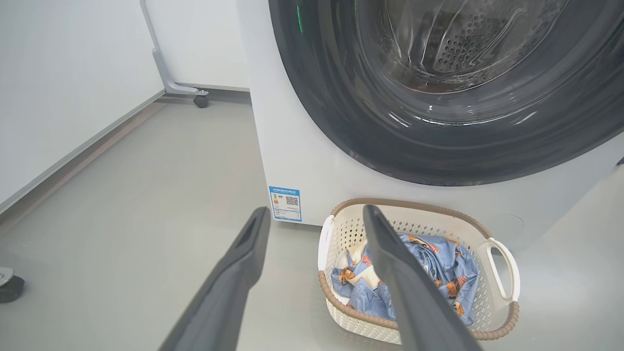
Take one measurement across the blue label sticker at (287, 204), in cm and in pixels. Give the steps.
Physical span ≈ 6.1 cm
Endpoints: (272, 204), (300, 204)
Span in pixels = 300 − 272 = 28 px
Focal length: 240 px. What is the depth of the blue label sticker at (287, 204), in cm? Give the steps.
Depth = focal length × physical span ÷ span in pixels = 240 × 6.1 ÷ 28 = 52.3 cm
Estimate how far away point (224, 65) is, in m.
0.859
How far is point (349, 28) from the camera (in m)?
0.269
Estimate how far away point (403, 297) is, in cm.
6.6
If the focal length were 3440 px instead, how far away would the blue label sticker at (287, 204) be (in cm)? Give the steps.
Depth = focal length × physical span ÷ span in pixels = 3440 × 6.1 ÷ 28 = 749.4 cm
